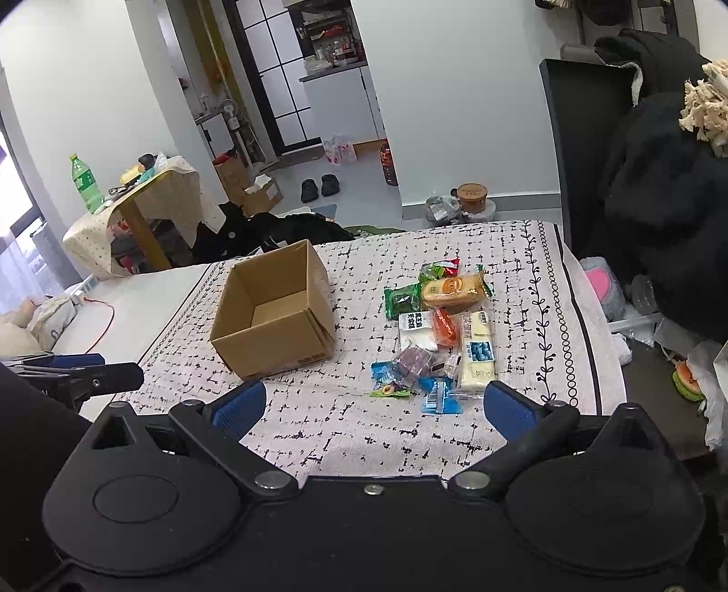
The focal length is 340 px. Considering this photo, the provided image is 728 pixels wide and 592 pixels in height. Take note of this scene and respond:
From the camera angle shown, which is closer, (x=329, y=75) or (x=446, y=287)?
(x=446, y=287)

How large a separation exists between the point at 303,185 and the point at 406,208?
0.856 metres

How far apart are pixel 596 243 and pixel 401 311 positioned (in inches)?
12.53

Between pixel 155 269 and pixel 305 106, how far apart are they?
2.465m

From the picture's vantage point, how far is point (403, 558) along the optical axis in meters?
0.039

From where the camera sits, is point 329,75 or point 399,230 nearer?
point 399,230

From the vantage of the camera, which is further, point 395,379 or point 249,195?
point 249,195

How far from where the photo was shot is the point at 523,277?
0.486 meters

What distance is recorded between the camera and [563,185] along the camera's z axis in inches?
17.12

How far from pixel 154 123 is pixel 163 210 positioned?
616 mm

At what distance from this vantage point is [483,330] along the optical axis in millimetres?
410

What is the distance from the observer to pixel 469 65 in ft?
3.649

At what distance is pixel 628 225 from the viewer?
321 millimetres

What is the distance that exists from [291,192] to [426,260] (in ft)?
6.670

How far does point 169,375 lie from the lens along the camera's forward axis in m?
0.537

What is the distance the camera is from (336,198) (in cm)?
206.1

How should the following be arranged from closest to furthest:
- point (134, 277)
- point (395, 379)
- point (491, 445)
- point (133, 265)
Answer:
point (491, 445), point (395, 379), point (134, 277), point (133, 265)

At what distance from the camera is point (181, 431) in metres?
0.072

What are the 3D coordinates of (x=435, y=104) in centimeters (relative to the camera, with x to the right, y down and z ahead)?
(26.1, -83.5, 126.4)

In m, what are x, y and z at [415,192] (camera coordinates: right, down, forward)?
(0.203, -0.520, 1.592)

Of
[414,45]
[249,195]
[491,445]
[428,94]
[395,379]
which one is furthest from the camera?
[249,195]

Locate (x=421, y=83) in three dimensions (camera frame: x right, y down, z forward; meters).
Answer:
(0.198, -0.908, 1.213)

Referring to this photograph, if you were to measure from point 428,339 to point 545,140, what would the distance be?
1308 mm
